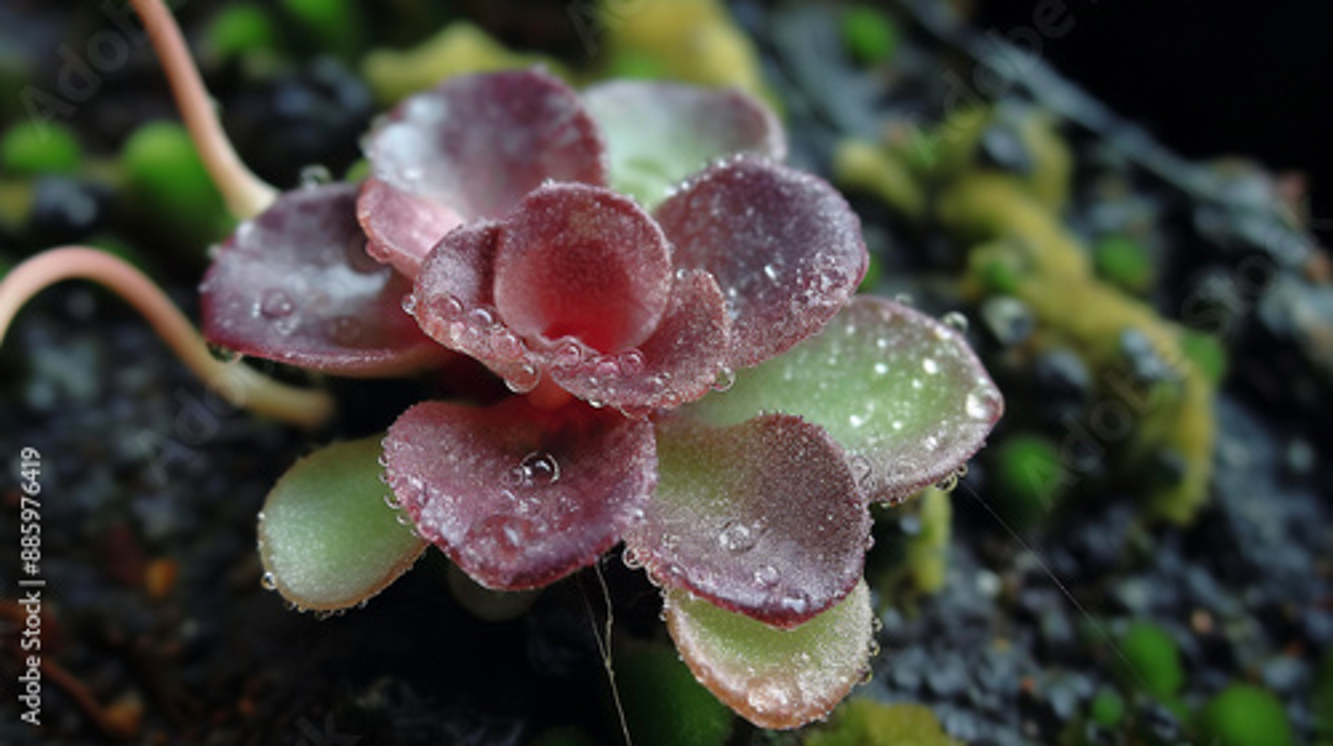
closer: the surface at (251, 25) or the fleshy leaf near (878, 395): The fleshy leaf near (878, 395)
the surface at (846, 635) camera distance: 8.8 centimeters
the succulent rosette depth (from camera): 8.7 centimeters
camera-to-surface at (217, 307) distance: 9.5 centimeters
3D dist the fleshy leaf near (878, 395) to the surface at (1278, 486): 5.1 centimeters
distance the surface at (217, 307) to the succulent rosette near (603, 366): 2.5 centimeters
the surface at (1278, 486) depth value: 13.0 centimeters
